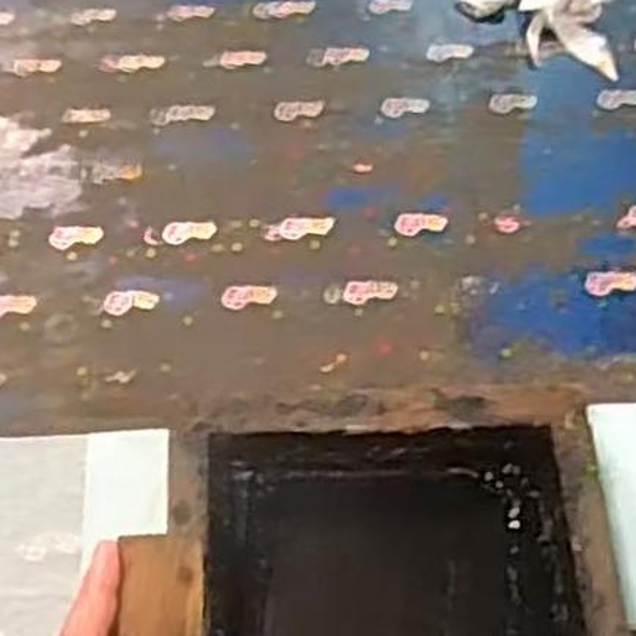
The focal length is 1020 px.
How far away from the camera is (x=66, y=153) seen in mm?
699

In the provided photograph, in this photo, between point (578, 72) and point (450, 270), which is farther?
point (578, 72)

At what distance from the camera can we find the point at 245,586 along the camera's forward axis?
0.557 meters

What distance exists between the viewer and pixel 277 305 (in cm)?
64.5

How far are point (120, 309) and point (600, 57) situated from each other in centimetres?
39.7

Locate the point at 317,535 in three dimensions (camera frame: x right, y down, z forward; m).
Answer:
(-0.001, 0.122, 0.587)

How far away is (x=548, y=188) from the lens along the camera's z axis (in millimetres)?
692

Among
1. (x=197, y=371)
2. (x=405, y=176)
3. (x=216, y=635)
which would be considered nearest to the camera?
(x=216, y=635)

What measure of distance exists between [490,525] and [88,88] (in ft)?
1.357

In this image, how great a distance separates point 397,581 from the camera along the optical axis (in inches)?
22.61

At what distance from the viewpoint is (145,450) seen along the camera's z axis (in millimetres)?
590

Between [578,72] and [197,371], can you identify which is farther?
[578,72]

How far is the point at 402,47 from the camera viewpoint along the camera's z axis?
76.0 centimetres

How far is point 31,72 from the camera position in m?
0.738

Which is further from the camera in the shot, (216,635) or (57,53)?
(57,53)

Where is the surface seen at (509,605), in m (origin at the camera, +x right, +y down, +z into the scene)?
(0.100, 0.151, 0.554)

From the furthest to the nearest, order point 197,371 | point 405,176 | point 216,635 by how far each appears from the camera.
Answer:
point 405,176 → point 197,371 → point 216,635

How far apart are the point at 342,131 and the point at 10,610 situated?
37.7 cm

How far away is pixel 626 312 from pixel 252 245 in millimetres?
240

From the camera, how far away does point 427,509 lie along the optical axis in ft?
1.929

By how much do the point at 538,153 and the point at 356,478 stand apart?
27.5 cm

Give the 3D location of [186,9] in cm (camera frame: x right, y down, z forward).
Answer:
(-10.1, -23.7, 77.4)

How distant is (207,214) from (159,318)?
8.4cm
